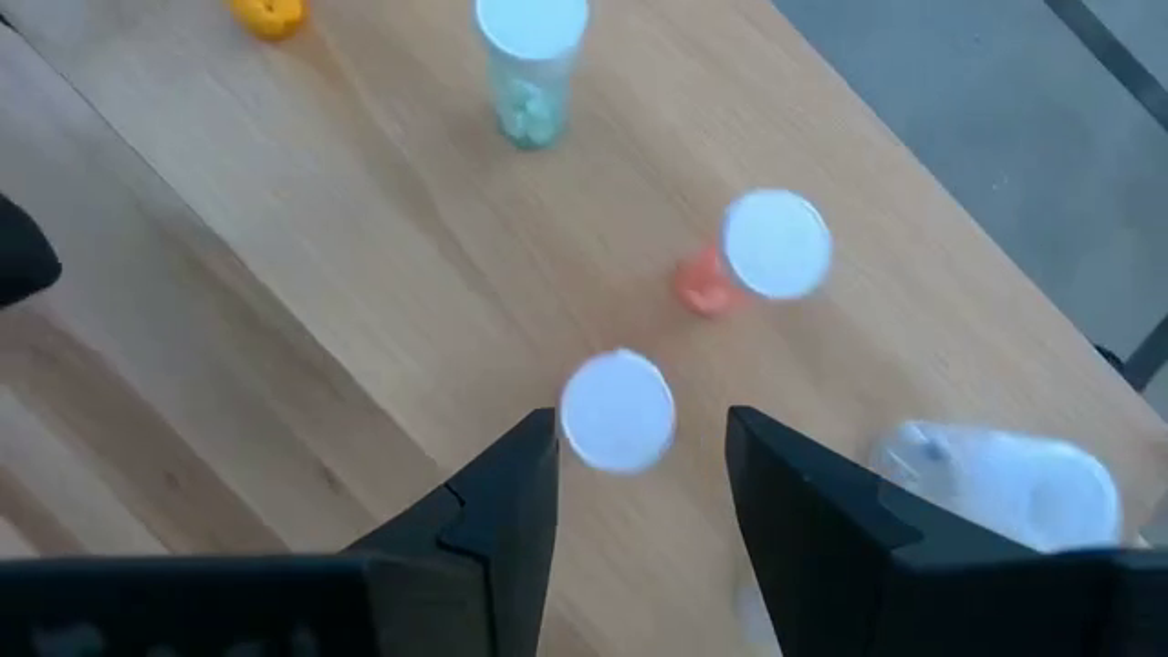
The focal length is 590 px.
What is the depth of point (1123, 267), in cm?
133.7
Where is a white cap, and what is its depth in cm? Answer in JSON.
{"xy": [776, 236], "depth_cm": 14.0}
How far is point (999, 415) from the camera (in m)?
0.21
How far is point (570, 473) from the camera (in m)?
0.19
